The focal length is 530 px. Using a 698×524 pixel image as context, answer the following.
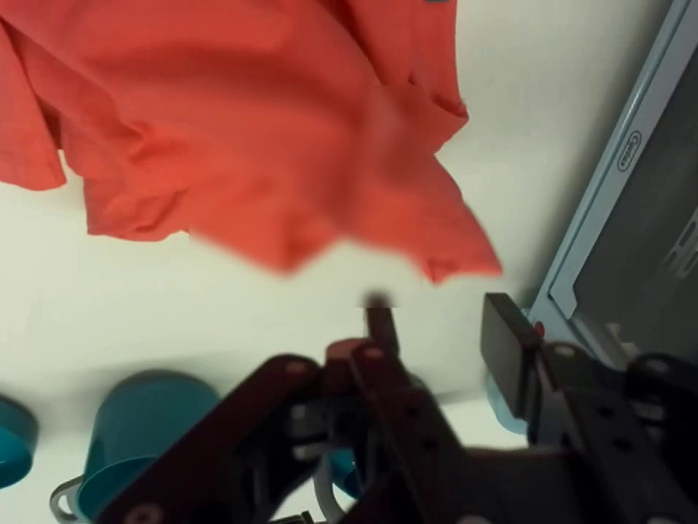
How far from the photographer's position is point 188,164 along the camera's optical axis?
0.292 m

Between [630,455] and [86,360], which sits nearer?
[630,455]

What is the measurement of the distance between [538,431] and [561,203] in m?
0.321

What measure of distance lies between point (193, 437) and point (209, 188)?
0.230m

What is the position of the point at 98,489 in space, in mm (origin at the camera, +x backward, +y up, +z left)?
(-389, -168, 185)

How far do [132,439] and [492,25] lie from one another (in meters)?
0.366

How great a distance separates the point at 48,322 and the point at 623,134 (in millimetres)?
411

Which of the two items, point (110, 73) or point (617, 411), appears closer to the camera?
point (617, 411)

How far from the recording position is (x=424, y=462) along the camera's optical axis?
8.4cm

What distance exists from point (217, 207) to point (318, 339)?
177 mm

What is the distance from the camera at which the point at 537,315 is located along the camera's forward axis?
0.438 meters

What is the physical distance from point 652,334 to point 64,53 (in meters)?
0.377

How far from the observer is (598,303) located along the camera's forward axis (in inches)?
15.25

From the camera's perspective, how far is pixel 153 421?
15.65 inches

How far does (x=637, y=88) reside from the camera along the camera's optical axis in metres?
0.324

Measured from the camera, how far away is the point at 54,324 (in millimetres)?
385

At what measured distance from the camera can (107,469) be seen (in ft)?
1.244

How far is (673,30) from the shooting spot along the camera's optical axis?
0.977 ft

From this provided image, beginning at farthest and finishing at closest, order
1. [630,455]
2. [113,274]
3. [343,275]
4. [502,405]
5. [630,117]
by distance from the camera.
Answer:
[502,405], [343,275], [113,274], [630,117], [630,455]

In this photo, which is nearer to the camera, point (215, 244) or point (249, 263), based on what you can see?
point (215, 244)

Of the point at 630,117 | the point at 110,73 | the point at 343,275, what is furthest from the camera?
the point at 343,275

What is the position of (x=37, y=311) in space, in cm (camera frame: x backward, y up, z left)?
(-37.5, -3.5, 22.2)

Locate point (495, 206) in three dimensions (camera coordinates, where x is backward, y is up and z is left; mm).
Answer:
(-398, 41, -108)
